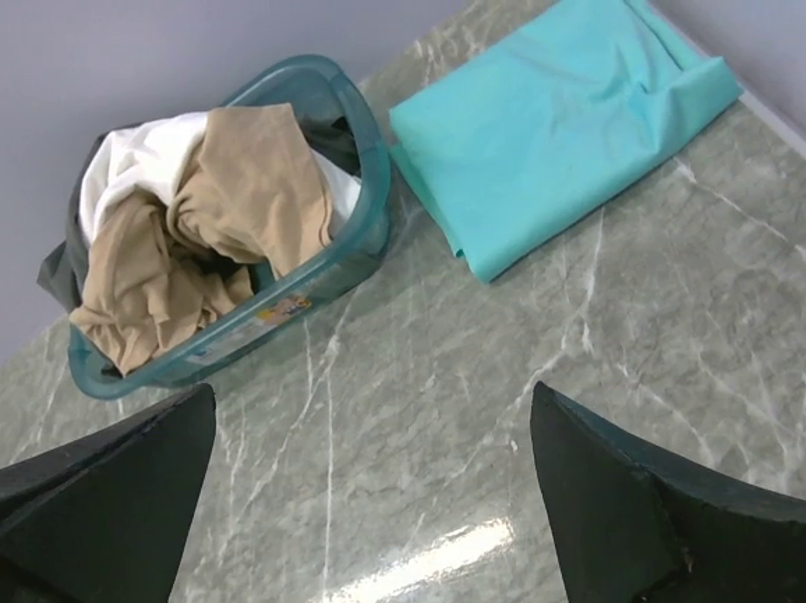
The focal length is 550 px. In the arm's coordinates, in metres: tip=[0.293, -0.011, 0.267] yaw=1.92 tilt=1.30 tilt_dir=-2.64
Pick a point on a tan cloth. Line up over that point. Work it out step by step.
Tan cloth: at (253, 202)
Going straight down, the gripper lands at: (575, 489)
Gap right in the picture ≈ -0.196 m
Gap up in the picture ≈ 0.217 m
Picture right, in the arm's axes = (cos(yaw), sin(yaw)) = (cos(1.92), sin(1.92)) = (-0.342, 0.940)
Picture up, in the arm's axes = (-sin(yaw), cos(yaw)) = (-0.940, -0.342)
Move = gap right * picture right + gap up * picture up = -0.196 * (-0.342, 0.940) + 0.217 * (-0.940, -0.342) = (-0.137, -0.258) m
Goal = tip + move = (0.293, -0.011) + (-0.137, -0.258) = (0.156, -0.269) m
Distance to move = sqrt((-0.137)^2 + (-0.258)^2) = 0.292 m
Lined up before moving (within 0.02 m)? 0.292 >= 0.02, so no
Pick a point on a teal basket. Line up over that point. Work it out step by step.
Teal basket: at (308, 82)
Going straight down, the gripper lands at: (575, 489)
Gap right in the picture ≈ -0.179 m
Gap up in the picture ≈ 0.367 m
Picture right, in the arm's axes = (cos(yaw), sin(yaw)) = (cos(1.92), sin(1.92)) = (-0.342, 0.940)
Picture up, in the arm's axes = (-sin(yaw), cos(yaw)) = (-0.940, -0.342)
Move = gap right * picture right + gap up * picture up = -0.179 * (-0.342, 0.940) + 0.367 * (-0.940, -0.342) = (-0.284, -0.294) m
Goal = tip + move = (0.293, -0.011) + (-0.284, -0.294) = (0.009, -0.305) m
Distance to move = sqrt((-0.284)^2 + (-0.294)^2) = 0.409 m
Lined up before moving (within 0.02 m)? 0.409 >= 0.02, so no
